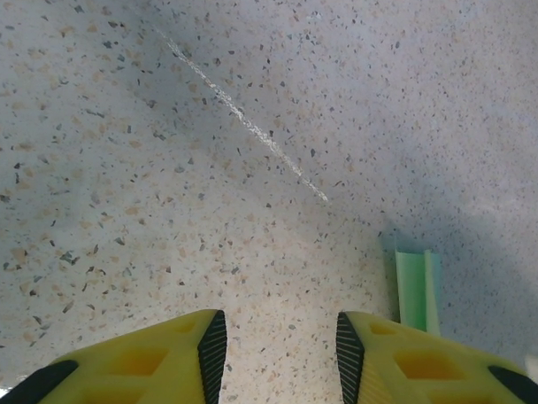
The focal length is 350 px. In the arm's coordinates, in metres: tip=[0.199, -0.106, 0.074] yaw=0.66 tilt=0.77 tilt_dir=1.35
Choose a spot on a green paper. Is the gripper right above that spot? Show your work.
Green paper: pixel (417, 269)
Spot straight below the gripper: (188, 278)
Offset right in the picture ≈ 0.159 m
Offset up in the picture ≈ -0.014 m (measured in the arm's xy plane; from this camera angle, the point appears above the landing spot)
Picture right, in the arm's axes = (cos(yaw), sin(yaw)) = (cos(0.66), sin(0.66)) = (0.790, 0.613)
Picture up, in the arm's axes = (-sin(yaw), cos(yaw)) = (-0.613, 0.790)
Move = offset right × picture right + offset up × picture up = 0.159 × (0.790, 0.613) + (-0.014) × (-0.613, 0.790) = (0.134, 0.086) m
New position = tip + move = (0.199, -0.106) + (0.134, 0.086) = (0.333, -0.020) m
Distance to move = √(0.134² + 0.086²) = 0.159 m
Lined up (within 0.02 m)? 0.159 ≥ 0.02, so no
